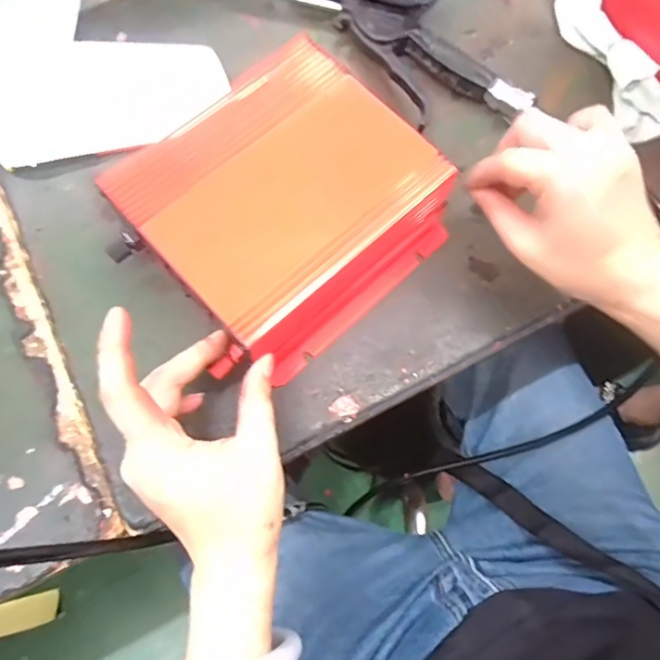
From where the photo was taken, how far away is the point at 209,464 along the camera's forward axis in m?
0.276

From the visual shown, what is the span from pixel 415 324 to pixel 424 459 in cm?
73.0

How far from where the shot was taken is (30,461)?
33.1cm

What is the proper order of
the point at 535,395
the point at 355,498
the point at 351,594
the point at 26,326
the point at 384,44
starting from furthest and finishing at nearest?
the point at 355,498 → the point at 535,395 → the point at 351,594 → the point at 384,44 → the point at 26,326

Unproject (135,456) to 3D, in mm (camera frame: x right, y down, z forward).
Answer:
(-98, 64, 269)

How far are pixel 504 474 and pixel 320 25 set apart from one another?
43.4cm

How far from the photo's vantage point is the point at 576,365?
0.595 metres

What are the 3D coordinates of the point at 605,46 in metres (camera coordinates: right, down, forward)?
(0.207, -0.213, 0.401)

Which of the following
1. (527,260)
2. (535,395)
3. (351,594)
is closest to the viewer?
(527,260)

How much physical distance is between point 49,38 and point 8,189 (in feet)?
0.383

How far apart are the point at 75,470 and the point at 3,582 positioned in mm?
70

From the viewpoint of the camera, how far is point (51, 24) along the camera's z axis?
39.8 cm

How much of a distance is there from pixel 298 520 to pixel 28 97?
0.423 meters

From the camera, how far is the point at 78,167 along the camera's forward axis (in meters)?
0.393

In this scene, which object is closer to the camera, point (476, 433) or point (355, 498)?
point (476, 433)

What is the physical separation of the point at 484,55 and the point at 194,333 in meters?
0.321

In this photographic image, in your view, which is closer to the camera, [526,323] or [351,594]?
[526,323]

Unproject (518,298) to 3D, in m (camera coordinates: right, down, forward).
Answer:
(0.132, -0.022, 0.373)

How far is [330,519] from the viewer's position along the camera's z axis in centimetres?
51.3

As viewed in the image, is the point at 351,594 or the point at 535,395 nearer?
the point at 351,594

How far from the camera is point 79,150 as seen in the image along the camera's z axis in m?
0.397

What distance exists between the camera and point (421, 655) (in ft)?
1.214

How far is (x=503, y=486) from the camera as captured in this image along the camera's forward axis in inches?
19.53
